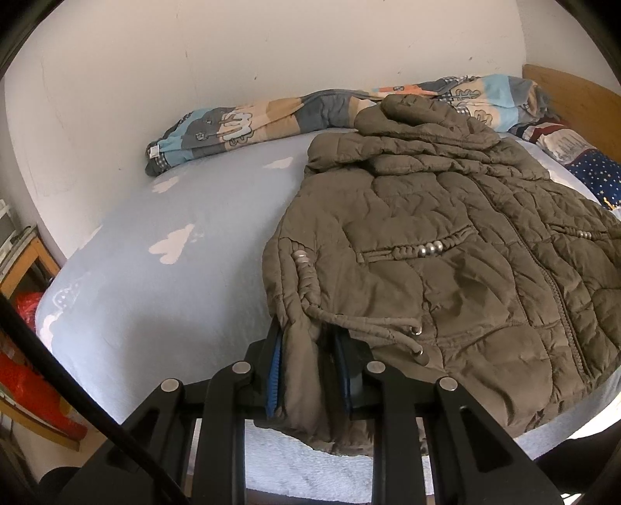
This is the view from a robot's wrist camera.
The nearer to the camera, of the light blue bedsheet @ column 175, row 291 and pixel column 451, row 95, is the light blue bedsheet @ column 175, row 291.
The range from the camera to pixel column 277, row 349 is 9.2 cm.
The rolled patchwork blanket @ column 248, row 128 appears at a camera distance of 70.6 cm.
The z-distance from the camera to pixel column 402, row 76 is 88.2 cm.
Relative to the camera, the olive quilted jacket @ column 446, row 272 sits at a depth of 17.7 cm.
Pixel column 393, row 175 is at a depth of 30.8 cm.
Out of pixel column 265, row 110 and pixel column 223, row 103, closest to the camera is pixel column 265, row 110.
